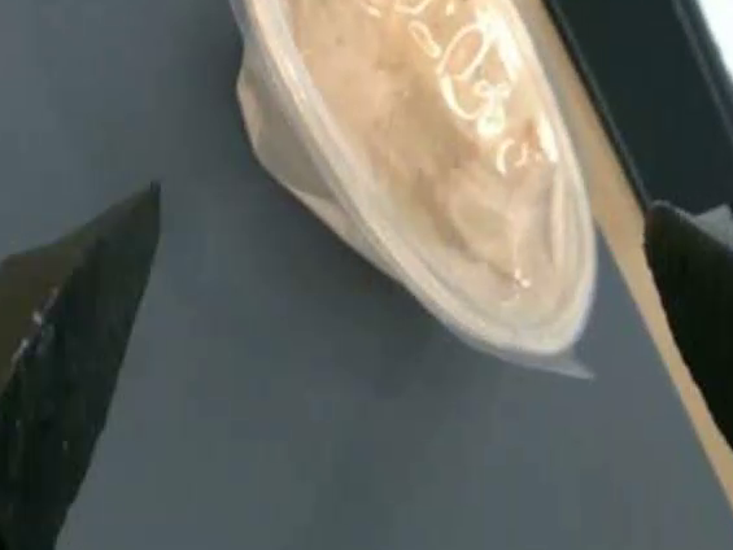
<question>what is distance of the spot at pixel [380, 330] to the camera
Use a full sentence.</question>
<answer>Judging by eye, the spot at pixel [380, 330] is 28.7 cm from the camera.</answer>
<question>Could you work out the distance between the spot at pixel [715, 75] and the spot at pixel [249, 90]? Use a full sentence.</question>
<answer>The straight-line distance between the spot at pixel [715, 75] and the spot at pixel [249, 90] is 38.8 cm.</answer>
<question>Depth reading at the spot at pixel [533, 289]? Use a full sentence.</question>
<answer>Relative to the camera, the spot at pixel [533, 289] sits at a depth of 27.5 cm.</answer>
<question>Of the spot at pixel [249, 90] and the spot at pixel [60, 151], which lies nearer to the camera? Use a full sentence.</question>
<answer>Looking at the spot at pixel [249, 90] and the spot at pixel [60, 151], the camera sits closer to the spot at pixel [60, 151].</answer>
